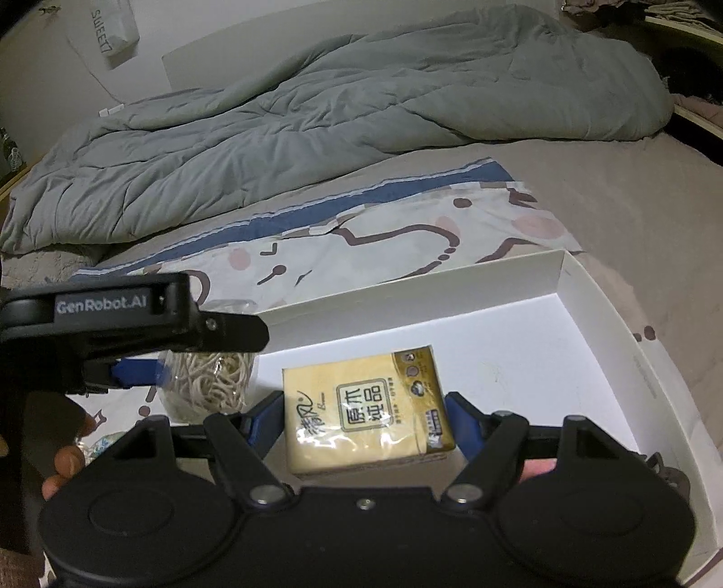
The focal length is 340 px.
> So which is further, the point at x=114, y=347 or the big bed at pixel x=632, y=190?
The big bed at pixel x=632, y=190
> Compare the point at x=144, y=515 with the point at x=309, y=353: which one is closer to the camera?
The point at x=144, y=515
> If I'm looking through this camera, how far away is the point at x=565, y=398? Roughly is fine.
21 cm
